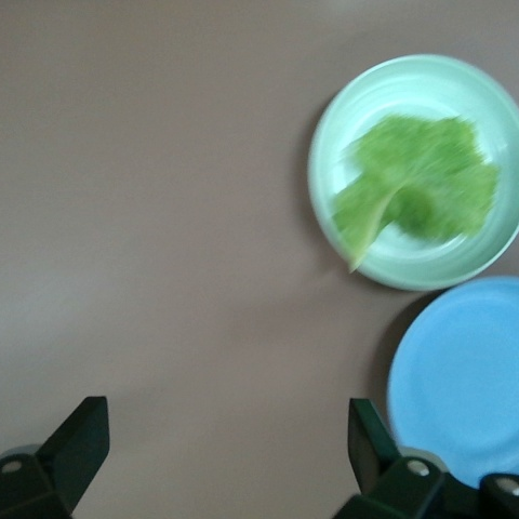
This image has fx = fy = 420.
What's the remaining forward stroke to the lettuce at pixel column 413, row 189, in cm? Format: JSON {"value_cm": 20.4}
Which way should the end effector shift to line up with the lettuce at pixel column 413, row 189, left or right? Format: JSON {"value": "right"}
